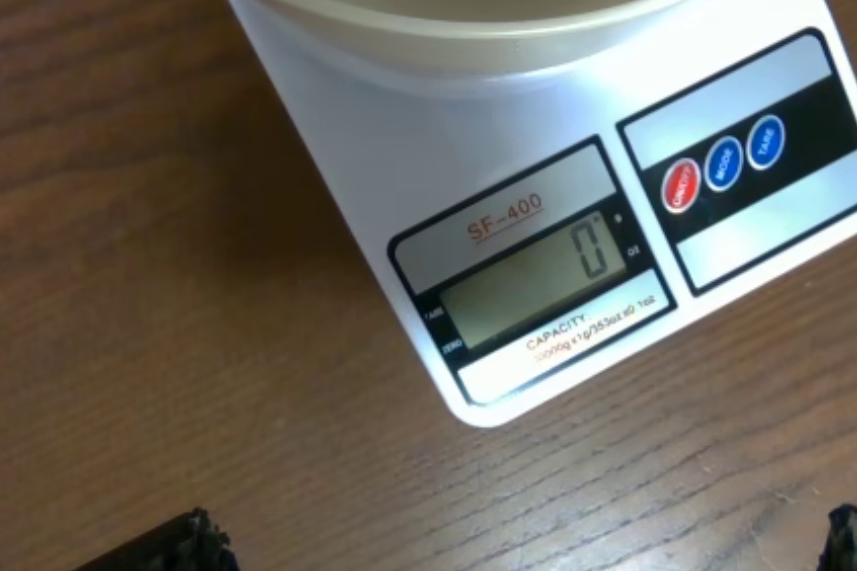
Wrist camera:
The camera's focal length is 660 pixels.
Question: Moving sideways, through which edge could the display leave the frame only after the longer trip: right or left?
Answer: Left.

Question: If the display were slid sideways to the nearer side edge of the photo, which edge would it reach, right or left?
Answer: Right.

